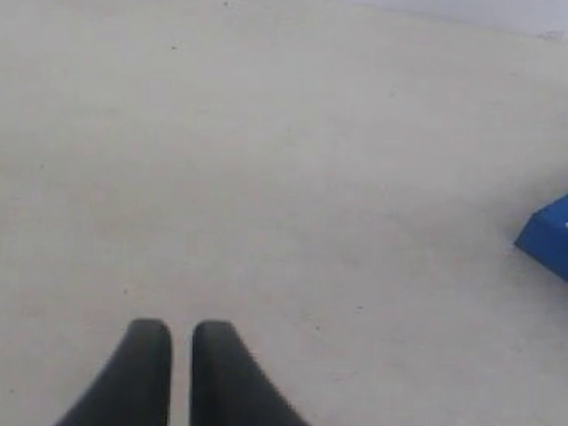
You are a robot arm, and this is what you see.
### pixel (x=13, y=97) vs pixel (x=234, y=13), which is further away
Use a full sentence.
Checking pixel (x=13, y=97) against pixel (x=234, y=13), the farther from the camera turns out to be pixel (x=234, y=13).

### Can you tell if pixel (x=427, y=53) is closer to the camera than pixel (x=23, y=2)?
nope

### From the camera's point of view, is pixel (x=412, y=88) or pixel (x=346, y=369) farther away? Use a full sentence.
Between pixel (x=412, y=88) and pixel (x=346, y=369), the one that lies farther from the camera is pixel (x=412, y=88).

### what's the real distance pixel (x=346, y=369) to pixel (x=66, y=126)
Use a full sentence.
A string stretched from pixel (x=346, y=369) to pixel (x=66, y=126) would measure 20.4 centimeters.

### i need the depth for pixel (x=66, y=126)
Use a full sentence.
From the viewpoint of this photo, pixel (x=66, y=126) is 42.3 centimeters away.

